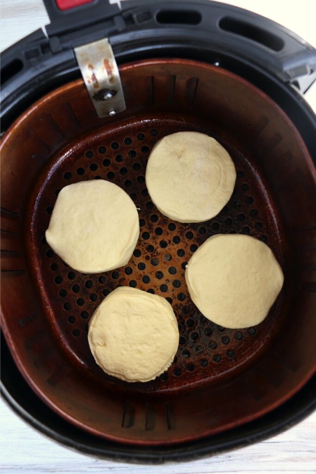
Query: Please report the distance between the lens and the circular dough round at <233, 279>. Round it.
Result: 36 cm.
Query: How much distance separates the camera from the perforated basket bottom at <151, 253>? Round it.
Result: 37 cm.
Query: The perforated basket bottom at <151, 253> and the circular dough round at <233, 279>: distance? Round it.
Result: 6 cm.
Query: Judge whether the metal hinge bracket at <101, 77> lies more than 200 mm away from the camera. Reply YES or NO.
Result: YES.
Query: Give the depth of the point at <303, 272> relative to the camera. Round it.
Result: 36 cm.
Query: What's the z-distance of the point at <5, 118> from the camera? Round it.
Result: 32 cm.
